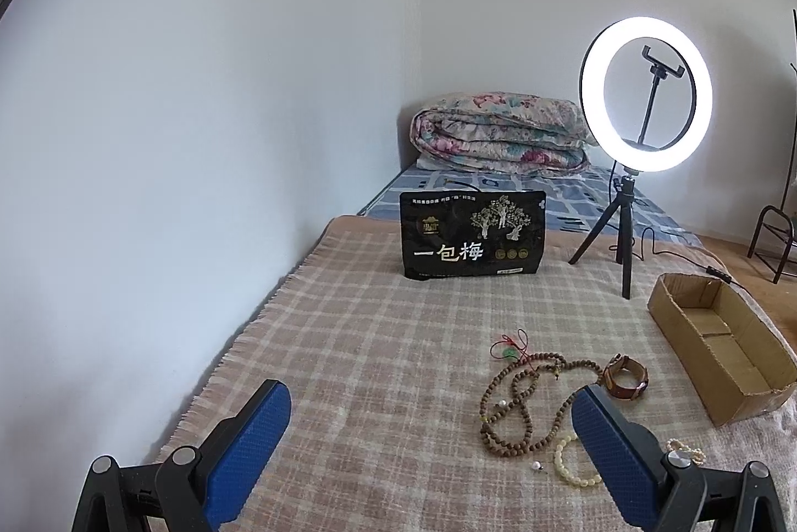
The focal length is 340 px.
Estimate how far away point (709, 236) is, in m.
1.621
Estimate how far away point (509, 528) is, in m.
0.224
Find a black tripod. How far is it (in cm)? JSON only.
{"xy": [626, 218], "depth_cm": 49.3}
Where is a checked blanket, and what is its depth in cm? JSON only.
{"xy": [372, 382], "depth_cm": 36.5}
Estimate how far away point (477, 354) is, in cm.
40.3
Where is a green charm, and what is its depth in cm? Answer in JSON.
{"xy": [510, 351], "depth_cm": 40.5}
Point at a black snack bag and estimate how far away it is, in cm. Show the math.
Pixel: (474, 236)
Endpoints: (400, 236), (544, 232)
Apparent size = √((544 − 400)² + (236 − 232)²) = 144 px
Physical size ≈ 23.4 cm
Depth = focal length × physical size ÷ apparent size = 340 × 23.4 ÷ 144 = 55.2 cm
